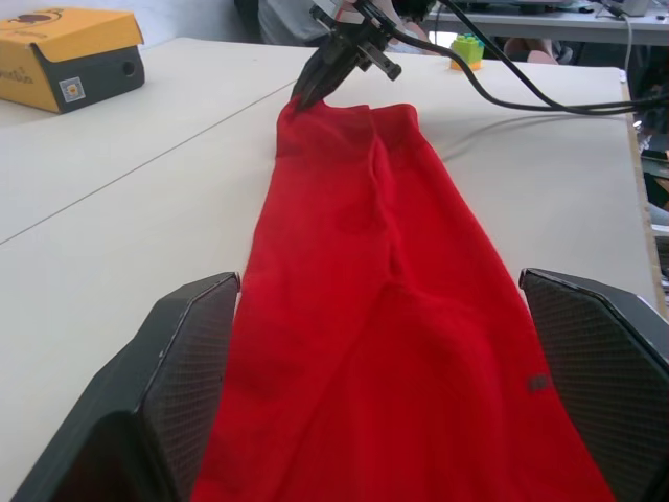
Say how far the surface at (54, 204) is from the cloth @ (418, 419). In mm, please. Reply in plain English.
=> The vector from the surface at (54, 204) to the cloth @ (418, 419) has a length of 323 mm.
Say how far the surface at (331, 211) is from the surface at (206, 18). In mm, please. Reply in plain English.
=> The vector from the surface at (331, 211) to the surface at (206, 18) has a length of 774 mm.
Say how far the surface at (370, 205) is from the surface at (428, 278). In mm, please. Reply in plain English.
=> The vector from the surface at (370, 205) to the surface at (428, 278) has a length of 77 mm.
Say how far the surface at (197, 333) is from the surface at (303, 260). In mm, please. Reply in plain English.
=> The vector from the surface at (197, 333) to the surface at (303, 260) has a length of 168 mm.
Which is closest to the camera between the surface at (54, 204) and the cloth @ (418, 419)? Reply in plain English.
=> Between the surface at (54, 204) and the cloth @ (418, 419), the one closer to the camera is the cloth @ (418, 419).
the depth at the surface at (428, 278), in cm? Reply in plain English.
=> From the viewpoint of this photo, the surface at (428, 278) is 22.6 cm away.
